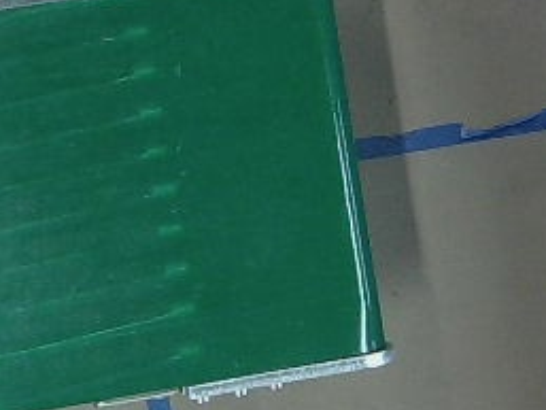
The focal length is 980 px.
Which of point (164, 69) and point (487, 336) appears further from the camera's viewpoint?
point (487, 336)

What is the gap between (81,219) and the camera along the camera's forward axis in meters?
0.361

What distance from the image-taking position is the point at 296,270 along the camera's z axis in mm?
373

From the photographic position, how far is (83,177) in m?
0.361

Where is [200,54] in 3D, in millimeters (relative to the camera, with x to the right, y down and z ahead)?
(-27, -56, 364)

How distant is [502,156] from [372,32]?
8.2cm

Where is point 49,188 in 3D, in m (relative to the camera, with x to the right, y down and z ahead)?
(-0.082, -0.006, 0.359)

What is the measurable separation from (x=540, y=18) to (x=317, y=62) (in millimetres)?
136

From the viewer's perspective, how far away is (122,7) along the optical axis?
358 mm

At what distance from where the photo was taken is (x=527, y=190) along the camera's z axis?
456 mm

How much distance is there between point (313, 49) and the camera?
1.213 ft

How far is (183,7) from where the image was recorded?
36.1cm

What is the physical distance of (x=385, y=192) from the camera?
1.463ft

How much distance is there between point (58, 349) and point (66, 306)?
0.016 m

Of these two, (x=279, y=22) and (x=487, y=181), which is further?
(x=487, y=181)

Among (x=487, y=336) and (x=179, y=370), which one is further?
(x=487, y=336)

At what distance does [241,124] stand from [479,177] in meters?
0.136

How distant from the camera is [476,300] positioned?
1.495 feet

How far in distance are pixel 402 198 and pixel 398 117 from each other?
0.036 m

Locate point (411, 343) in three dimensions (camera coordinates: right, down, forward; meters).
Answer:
(0.062, 0.063, 0.452)

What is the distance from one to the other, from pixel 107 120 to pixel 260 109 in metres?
0.057
